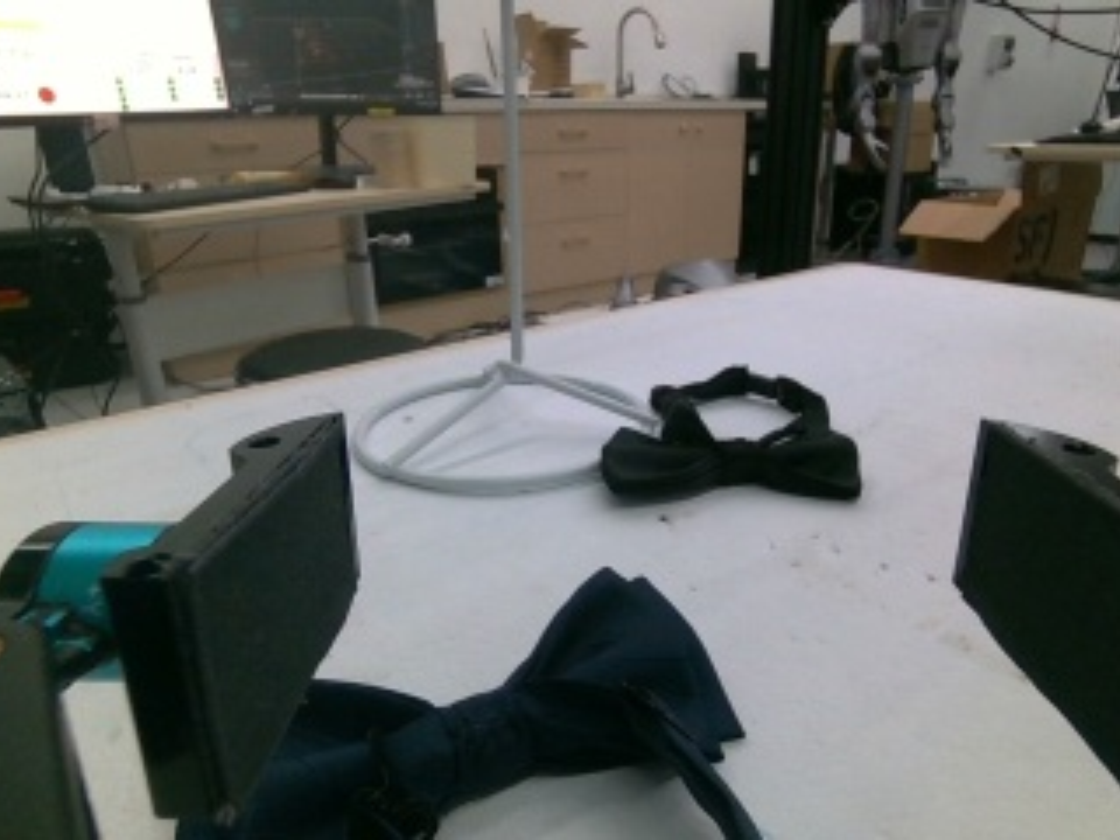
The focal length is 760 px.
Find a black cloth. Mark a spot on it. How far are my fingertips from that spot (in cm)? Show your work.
Where the fingertips would meet: at (646, 469), depth ~ 11.4 cm
Black cloth: at (799, 463), depth ~ 29.2 cm
Ahead = object depth - fingertip depth = 29.2 - 11.4 = 17.8 cm
Right of the fingertips ~ 7.4 cm
Down from the fingertips ~ 1.0 cm
Total distance = sqrt(ahead**2 + right**2 + down**2) = sqrt(17.8**2 + 7.4**2 + 1.0**2) = 19.3 cm
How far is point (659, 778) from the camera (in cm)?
16.5
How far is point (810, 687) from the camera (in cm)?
19.1
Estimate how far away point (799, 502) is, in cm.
28.2
